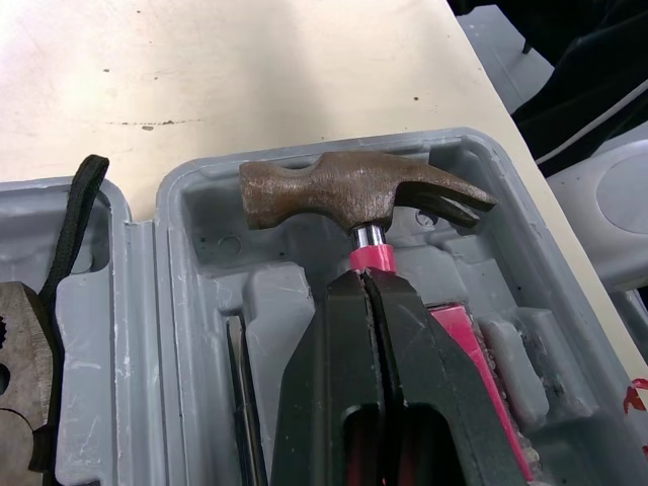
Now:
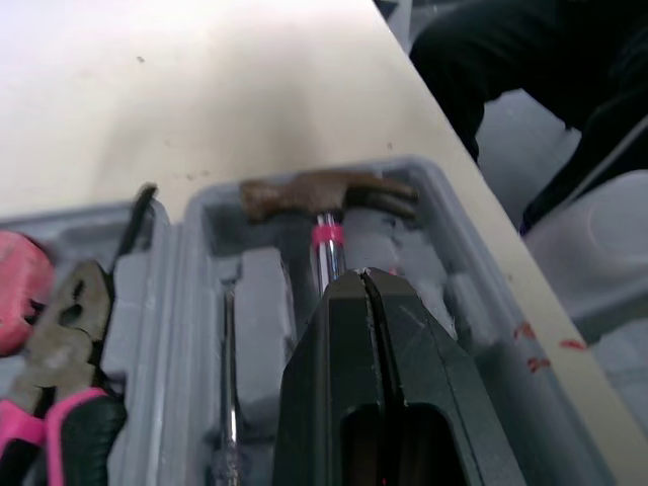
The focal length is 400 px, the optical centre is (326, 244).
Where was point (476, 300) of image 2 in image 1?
[567, 352]
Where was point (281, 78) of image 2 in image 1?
out of view
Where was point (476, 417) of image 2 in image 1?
on the gripper
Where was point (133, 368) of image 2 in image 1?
[108, 472]
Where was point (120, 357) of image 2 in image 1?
[87, 461]
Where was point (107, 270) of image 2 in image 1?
[40, 290]
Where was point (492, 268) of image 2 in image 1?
[584, 307]
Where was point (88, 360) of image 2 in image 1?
[31, 465]
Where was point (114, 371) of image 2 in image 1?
[79, 482]
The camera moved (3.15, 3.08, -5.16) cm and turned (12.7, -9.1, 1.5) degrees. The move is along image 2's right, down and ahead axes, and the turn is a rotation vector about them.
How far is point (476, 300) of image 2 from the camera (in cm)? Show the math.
Match in image 1: (567, 352)
Lens distortion: small
With the camera's turn undone = (567, 352) rotated by (-12.7, 9.1, -1.5) degrees = (699, 468)
Disparity in x = 699 - 476 = 223 px
Pixels from centre = 699 - 326 = 373 px
Depth = (focal length · move right - pixels from centre · move ahead) / disparity = (400 · 3.15 - 373 · (-5.16)) / 223 = (1260 - (-1924.68)) / 223 = 3184.68 / 223 = 14.3 cm
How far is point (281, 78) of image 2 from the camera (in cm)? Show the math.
Match in image 1: out of view, so can't triangulate
Estimated depth ≈ 28.4 cm
